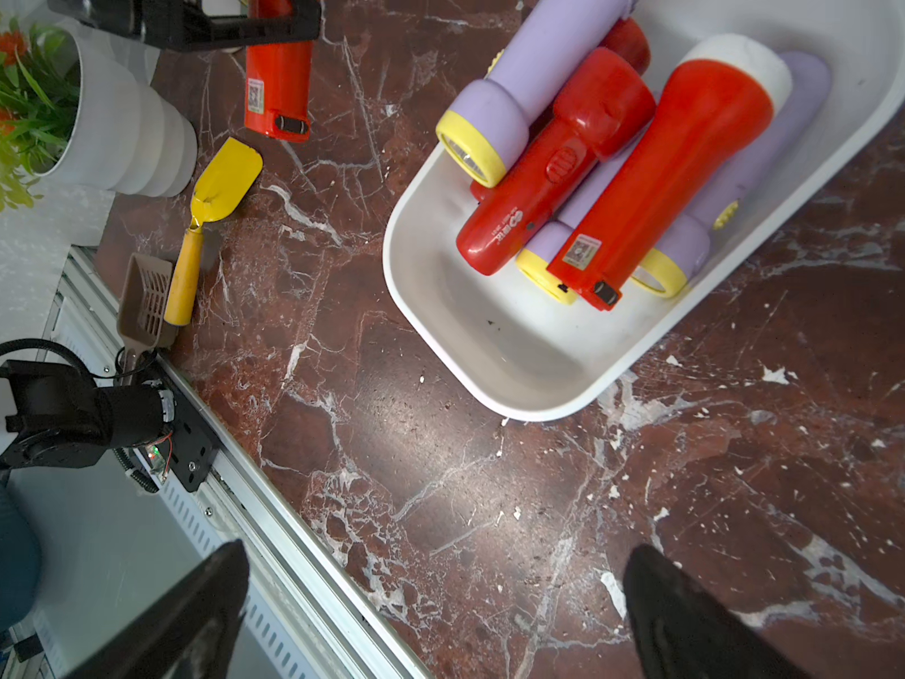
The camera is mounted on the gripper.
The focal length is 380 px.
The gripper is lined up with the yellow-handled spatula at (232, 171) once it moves 21 centimetres to the left and 6 centimetres up.
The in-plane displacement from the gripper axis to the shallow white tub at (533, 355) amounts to 7 centimetres to the right and 4 centimetres down.
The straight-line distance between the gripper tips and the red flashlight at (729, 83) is 21 centimetres.
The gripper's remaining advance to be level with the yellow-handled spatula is 36 centimetres.
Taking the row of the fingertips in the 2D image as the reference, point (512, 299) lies above it.
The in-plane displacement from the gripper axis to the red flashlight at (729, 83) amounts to 13 centimetres to the right and 11 centimetres up.
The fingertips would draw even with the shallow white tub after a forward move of 18 centimetres.
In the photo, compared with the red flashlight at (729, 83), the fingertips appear lower.
